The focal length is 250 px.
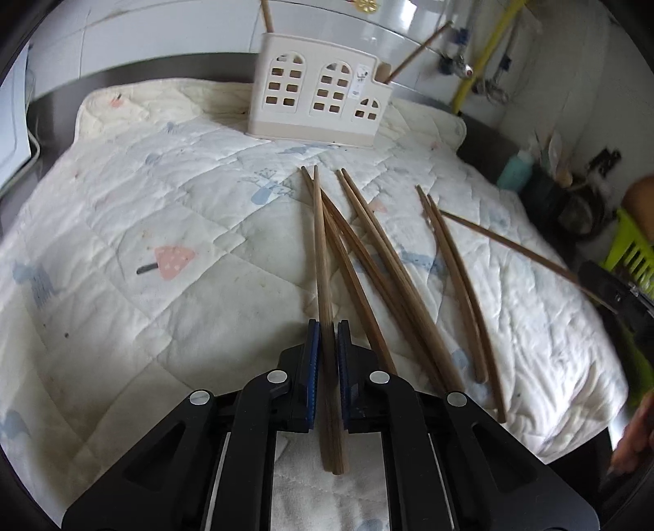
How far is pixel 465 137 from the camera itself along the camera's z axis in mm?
501

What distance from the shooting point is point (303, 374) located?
82 mm

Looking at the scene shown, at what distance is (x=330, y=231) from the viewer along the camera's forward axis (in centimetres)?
18.1

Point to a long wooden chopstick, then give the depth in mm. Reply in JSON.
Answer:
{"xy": [320, 253], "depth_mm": 160}

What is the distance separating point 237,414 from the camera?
2.28 inches

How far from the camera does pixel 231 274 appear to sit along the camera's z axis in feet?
0.447

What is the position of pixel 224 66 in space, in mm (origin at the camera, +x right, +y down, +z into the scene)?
(-163, -306, 275)

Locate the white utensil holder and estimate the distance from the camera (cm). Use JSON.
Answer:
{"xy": [320, 108], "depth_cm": 28.1}

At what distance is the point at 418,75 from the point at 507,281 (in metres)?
0.444

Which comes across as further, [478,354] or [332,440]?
[478,354]

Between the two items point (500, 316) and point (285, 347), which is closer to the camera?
point (285, 347)

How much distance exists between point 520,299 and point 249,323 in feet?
0.776

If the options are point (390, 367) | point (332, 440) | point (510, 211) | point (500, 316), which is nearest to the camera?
point (332, 440)

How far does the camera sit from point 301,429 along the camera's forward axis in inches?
2.51

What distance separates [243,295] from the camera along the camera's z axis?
129mm

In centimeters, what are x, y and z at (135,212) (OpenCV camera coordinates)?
(-14.8, -3.9, 14.7)

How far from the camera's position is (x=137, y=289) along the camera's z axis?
11.0cm

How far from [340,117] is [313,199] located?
0.575 ft

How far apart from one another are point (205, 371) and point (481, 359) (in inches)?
6.18
